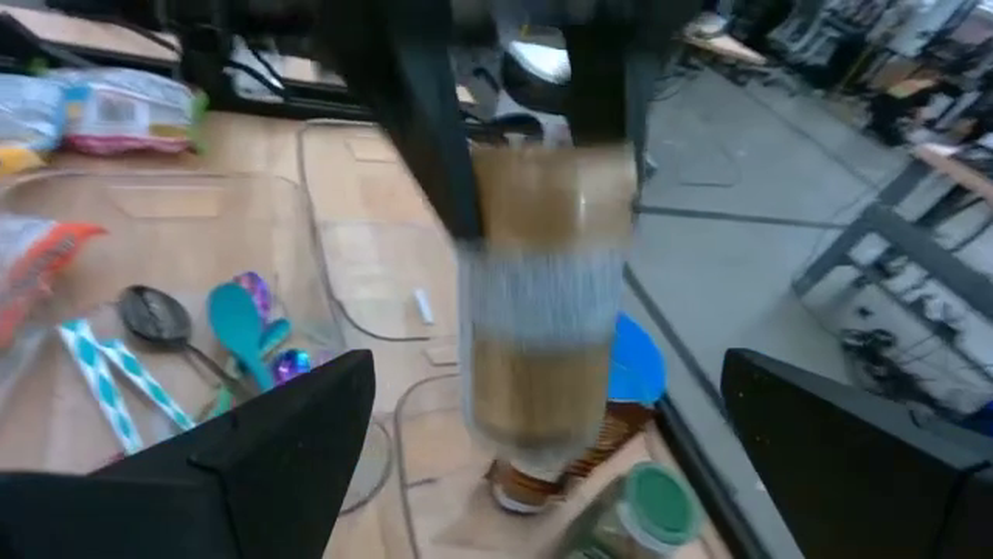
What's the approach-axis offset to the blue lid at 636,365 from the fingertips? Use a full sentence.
In the gripper's forward direction, the gap from the tips to the blue lid at 636,365 measures 300 mm.
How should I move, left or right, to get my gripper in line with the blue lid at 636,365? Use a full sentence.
With respect to the fingers, the blue lid at 636,365 is located on the right.
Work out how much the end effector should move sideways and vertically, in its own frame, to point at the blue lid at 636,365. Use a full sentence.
Aligning the claw with the blue lid at 636,365 in the gripper's own frame takes 112 mm to the right and 170 mm down.
